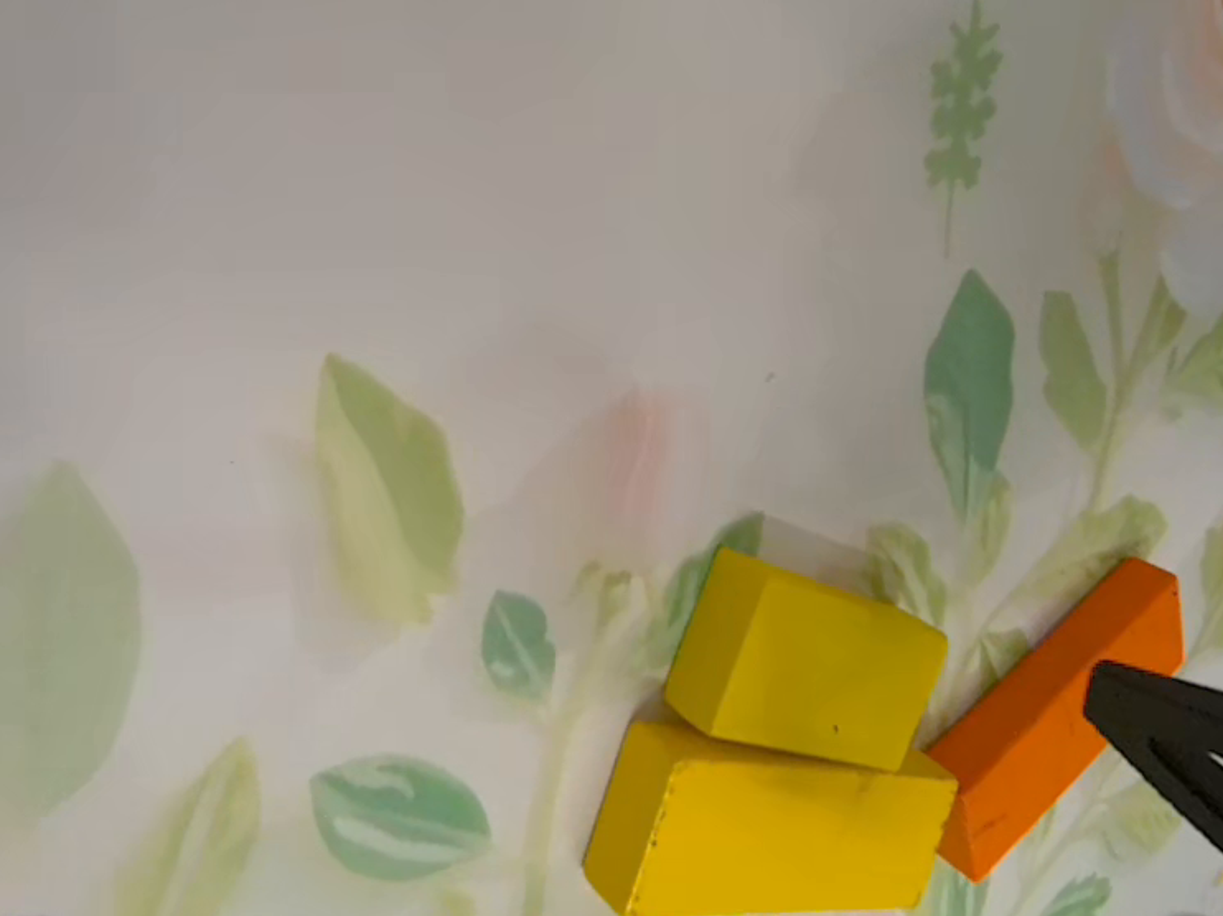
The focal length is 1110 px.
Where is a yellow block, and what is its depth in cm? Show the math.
Position in the image: (729, 831)
Opposite edges: (756, 913), (780, 754)
Span in pixels = √((780 - 756)² + (913 - 754)²) = 161 px
Physical span ≈ 3.2 cm
Depth = focal length · physical span / span in pixels = 1110 · 3.2 / 161 = 22.1 cm
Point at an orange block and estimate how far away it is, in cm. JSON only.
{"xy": [1026, 742], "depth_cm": 26.0}
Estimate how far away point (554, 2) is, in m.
0.170
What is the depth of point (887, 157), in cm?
21.6
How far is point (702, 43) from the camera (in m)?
0.187
